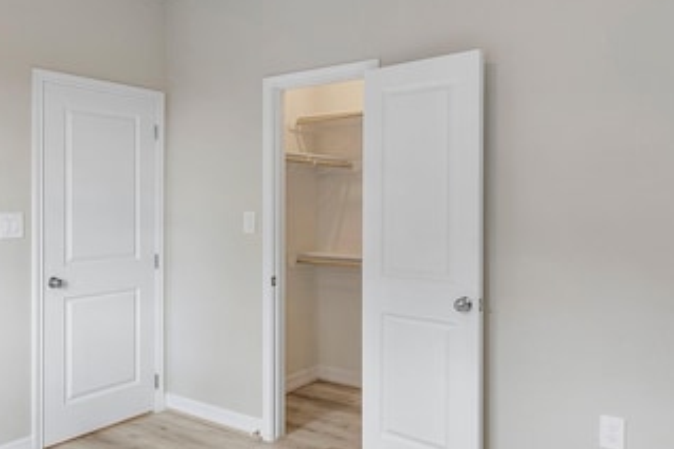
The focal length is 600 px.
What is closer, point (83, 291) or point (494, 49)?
point (494, 49)

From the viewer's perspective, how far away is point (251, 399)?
3.59 meters

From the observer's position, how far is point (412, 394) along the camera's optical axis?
2.96 metres

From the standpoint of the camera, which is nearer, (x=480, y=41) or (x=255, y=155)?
(x=480, y=41)

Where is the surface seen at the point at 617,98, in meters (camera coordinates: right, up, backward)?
(1.08, 0.50, -2.57)

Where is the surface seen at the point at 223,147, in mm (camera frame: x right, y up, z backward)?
(-716, 479, -3648)

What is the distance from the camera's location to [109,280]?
350 centimetres

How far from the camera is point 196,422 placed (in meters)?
3.71

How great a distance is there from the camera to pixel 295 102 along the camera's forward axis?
466 cm

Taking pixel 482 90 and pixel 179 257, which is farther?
pixel 179 257

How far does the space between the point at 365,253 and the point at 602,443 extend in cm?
125

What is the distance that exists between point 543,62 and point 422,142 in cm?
59

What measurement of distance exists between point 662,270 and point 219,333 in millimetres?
2342

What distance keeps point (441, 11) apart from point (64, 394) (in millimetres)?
2858

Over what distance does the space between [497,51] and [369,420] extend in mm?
1854

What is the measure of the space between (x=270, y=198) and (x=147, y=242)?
920mm

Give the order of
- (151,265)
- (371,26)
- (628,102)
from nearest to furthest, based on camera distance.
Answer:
(628,102) → (371,26) → (151,265)

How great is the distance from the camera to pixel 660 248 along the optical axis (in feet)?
8.24

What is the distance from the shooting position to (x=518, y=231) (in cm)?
278

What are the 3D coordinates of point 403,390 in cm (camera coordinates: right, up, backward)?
(29, -79, -298)

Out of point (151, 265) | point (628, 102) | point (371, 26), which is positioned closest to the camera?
point (628, 102)

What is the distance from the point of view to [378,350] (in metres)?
3.06

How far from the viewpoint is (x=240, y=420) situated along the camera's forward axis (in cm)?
362
